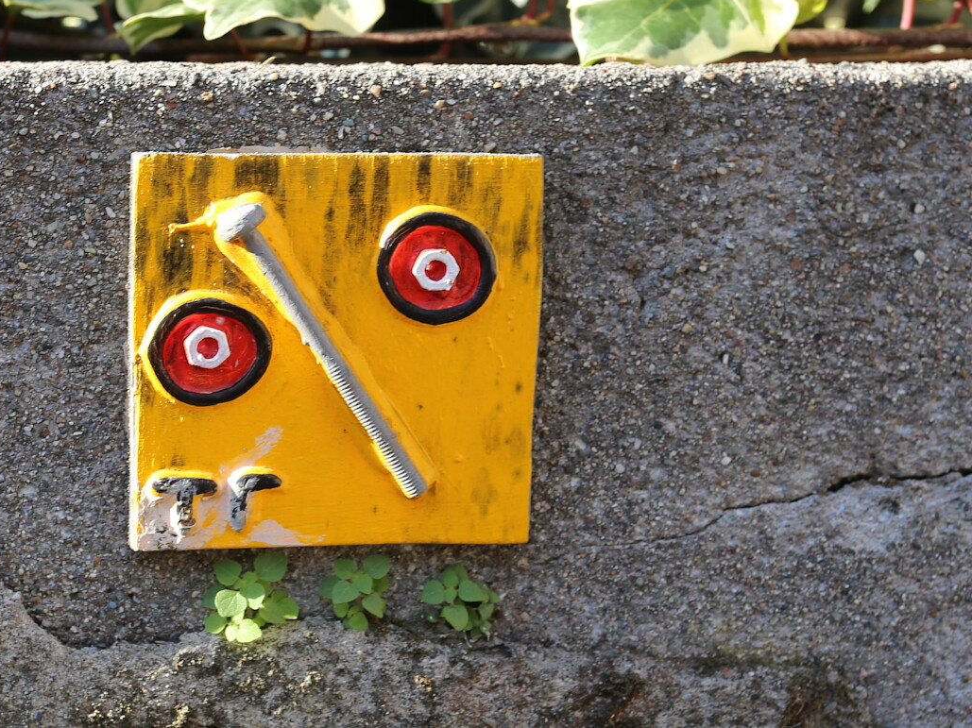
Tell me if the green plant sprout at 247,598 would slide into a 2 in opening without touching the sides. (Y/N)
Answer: Y
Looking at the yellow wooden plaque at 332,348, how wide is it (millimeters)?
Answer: about 100 mm
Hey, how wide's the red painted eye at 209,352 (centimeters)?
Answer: about 2.8 cm
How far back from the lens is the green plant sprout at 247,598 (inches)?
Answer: about 10.9 in
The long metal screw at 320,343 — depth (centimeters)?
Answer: about 25.9 cm
